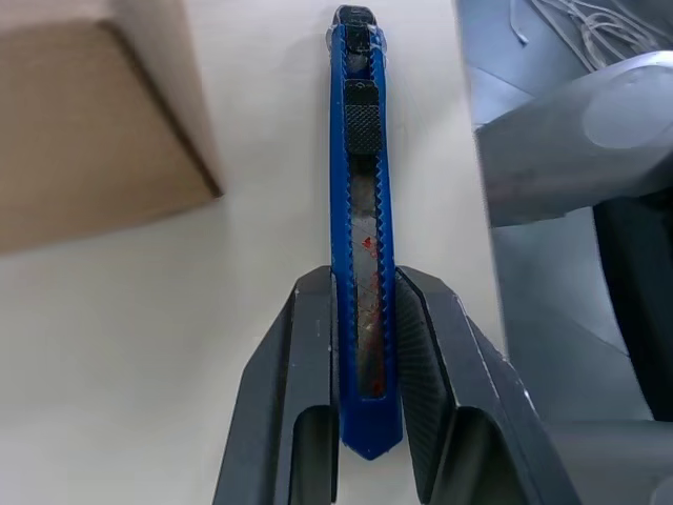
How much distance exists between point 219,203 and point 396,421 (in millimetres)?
74

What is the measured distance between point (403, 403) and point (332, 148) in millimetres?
63

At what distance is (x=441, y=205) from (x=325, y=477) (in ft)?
0.257

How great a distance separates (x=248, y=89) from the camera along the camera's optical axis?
128 millimetres

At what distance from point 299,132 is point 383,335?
0.066 m

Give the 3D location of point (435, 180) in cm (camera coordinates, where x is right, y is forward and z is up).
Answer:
(2.9, 12.0, 2.1)

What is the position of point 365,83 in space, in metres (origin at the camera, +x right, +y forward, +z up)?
(0.008, 0.112, 0.046)

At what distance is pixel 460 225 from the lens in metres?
0.116

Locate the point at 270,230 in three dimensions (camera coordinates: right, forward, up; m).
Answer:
(-0.018, 0.113, 0.006)

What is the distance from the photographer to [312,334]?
0.227 feet

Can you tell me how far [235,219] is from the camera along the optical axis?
0.376ft

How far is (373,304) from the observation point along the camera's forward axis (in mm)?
94

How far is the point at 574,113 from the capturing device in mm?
285

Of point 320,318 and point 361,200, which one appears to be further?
point 361,200

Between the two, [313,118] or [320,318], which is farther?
[313,118]

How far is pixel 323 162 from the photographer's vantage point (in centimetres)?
12.1

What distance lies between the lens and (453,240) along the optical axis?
0.376 feet

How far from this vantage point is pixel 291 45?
0.134 metres

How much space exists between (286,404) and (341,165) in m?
0.062

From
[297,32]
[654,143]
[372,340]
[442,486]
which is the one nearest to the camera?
[442,486]

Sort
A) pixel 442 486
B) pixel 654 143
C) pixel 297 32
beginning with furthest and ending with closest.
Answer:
pixel 654 143 > pixel 297 32 > pixel 442 486

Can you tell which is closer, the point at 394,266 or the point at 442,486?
the point at 442,486

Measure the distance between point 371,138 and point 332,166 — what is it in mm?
13
